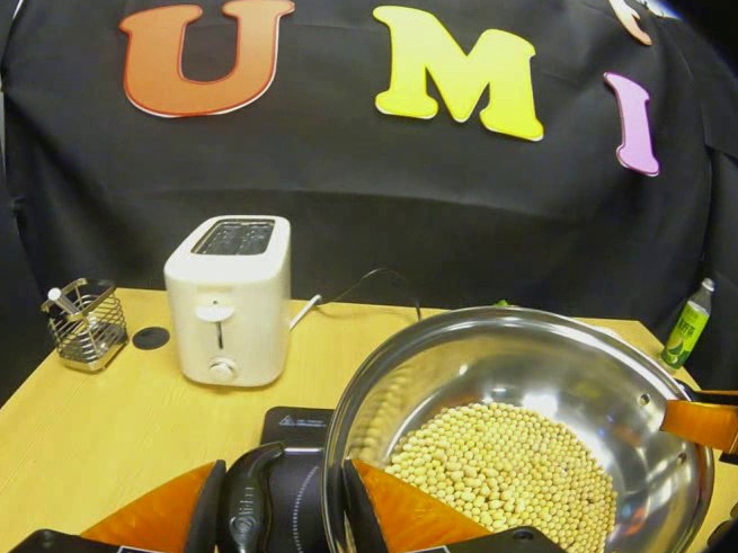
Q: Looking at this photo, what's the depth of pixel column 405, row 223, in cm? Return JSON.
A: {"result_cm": 63.7}
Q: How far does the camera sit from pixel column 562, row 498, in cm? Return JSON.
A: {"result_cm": 16.6}
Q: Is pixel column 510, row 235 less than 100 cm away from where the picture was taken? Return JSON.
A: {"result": true}
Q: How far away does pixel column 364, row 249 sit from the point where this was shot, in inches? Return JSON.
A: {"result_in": 25.2}
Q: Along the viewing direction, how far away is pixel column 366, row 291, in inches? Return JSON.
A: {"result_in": 26.1}
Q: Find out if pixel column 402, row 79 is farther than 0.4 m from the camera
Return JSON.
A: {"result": true}
